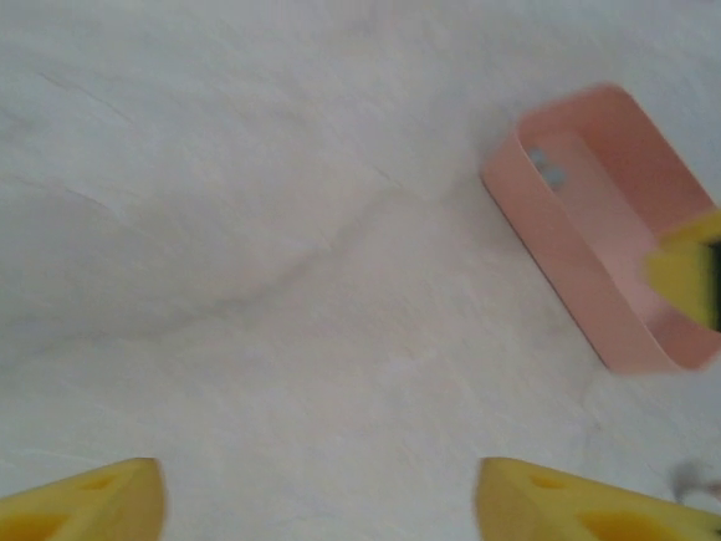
The side of the gripper that the tray at (597, 224) is on is the right.
